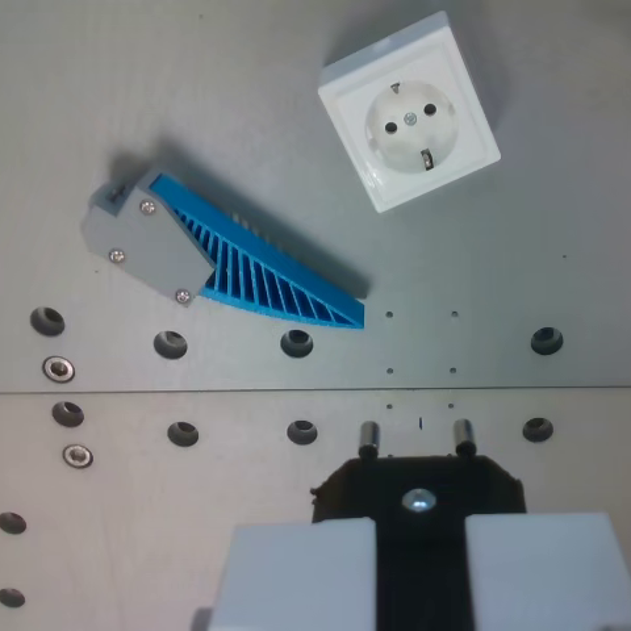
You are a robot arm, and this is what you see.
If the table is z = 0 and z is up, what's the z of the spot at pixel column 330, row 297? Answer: 2.4 cm
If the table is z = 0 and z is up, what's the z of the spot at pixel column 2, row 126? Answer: 0.0 cm
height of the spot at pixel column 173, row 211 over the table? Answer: 3.6 cm
